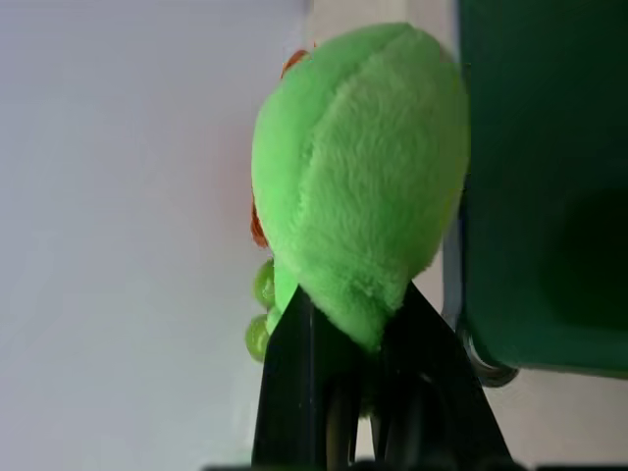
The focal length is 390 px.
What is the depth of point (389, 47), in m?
0.063
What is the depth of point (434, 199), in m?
0.061
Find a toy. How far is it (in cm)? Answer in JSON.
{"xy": [360, 141], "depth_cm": 5.8}
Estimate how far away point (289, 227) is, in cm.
6.0
